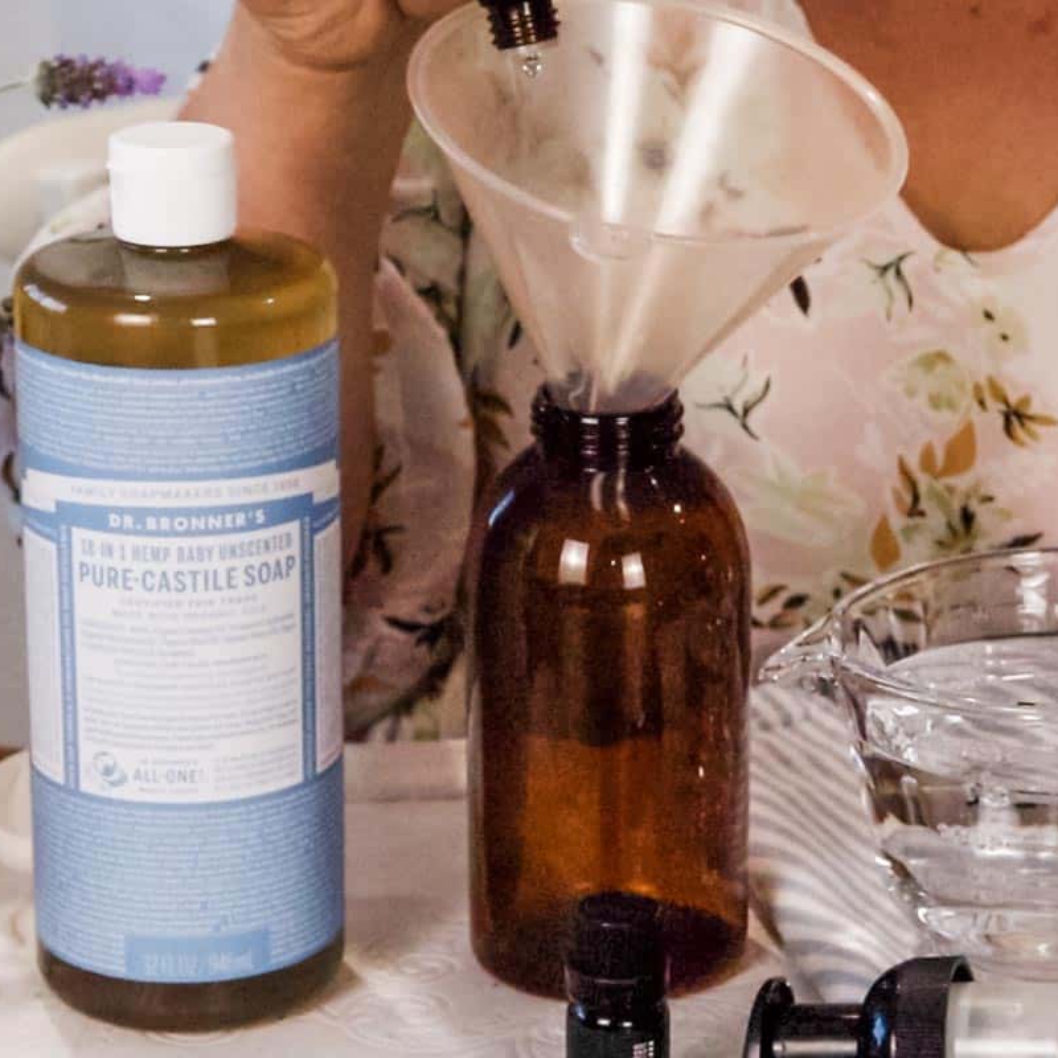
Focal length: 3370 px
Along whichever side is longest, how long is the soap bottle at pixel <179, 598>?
8.9 inches.
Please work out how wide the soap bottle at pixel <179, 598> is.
3.0 inches.
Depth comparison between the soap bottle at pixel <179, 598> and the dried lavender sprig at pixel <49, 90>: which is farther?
The dried lavender sprig.
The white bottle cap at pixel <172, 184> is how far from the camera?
32.0 inches.
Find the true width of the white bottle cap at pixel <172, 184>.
1.2 inches.
